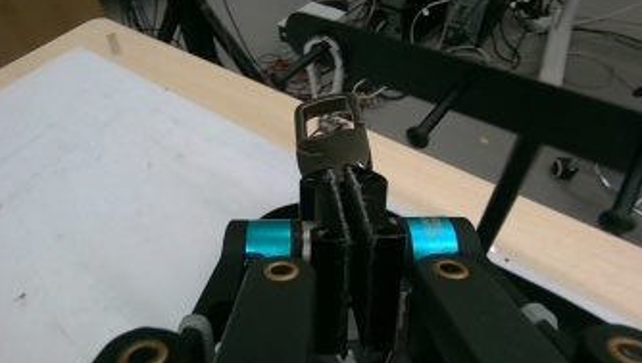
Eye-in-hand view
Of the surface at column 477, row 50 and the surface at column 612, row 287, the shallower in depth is the surface at column 612, row 287.
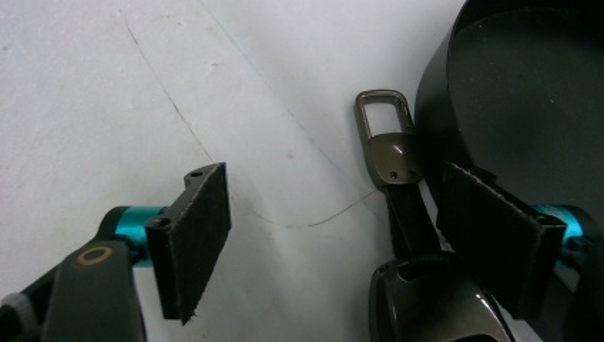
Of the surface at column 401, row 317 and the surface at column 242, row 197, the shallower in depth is the surface at column 401, row 317.
